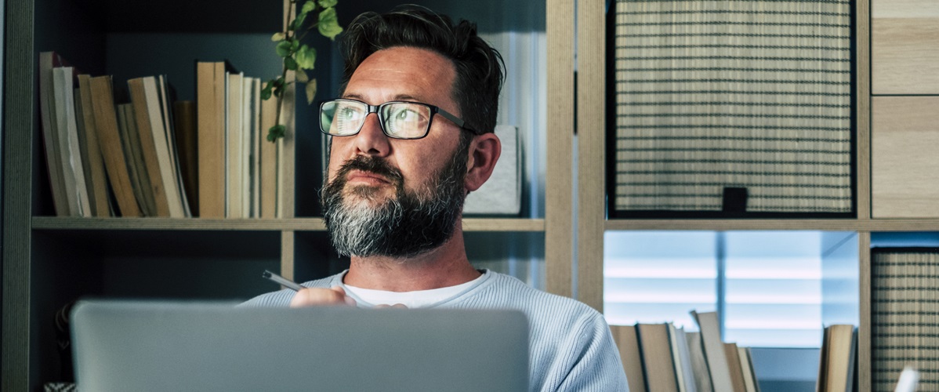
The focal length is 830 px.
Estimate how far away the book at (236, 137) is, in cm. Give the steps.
Opposite edges: (235, 73), (234, 218)
Actual size ≈ 27.8 cm
Size in the image = √((235 − 234)² + (218 − 73)²) = 145 px
Depth = focal length × actual size / size in the image = 830 × 27.8 / 145 = 159.1 cm
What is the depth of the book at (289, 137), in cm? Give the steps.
Opposite edges: (287, 72), (287, 218)
Actual size ≈ 28.0 cm
Size in the image = 218 − 72 = 146 px
Depth = focal length × actual size / size in the image = 830 × 28.0 / 146 = 159.2 cm
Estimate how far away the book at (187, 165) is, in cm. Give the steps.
Opposite edges: (186, 100), (191, 215)
Actual size ≈ 22.7 cm
Size in the image = √((191 − 186)² + (215 − 100)²) = 115 px
Depth = focal length × actual size / size in the image = 830 × 22.7 / 115 = 163.8 cm
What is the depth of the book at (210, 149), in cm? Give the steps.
Opposite edges: (212, 61), (212, 218)
Actual size ≈ 30.2 cm
Size in the image = 218 − 61 = 157 px
Depth = focal length × actual size / size in the image = 830 × 30.2 / 157 = 159.7 cm
